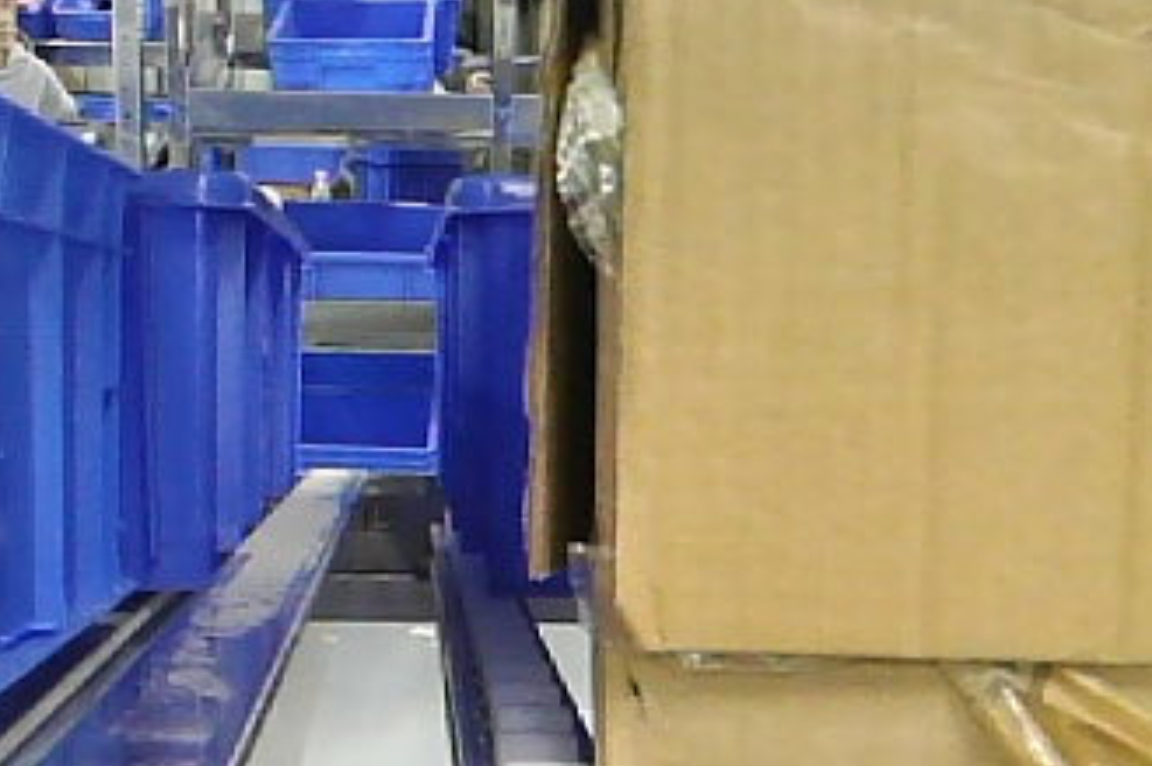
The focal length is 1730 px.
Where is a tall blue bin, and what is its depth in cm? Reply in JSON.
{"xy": [484, 253], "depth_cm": 70.9}
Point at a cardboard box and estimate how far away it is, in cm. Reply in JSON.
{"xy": [1045, 323], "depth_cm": 37.0}
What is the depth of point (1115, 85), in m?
0.364
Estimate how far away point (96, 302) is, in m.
0.603
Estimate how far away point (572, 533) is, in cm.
43.2
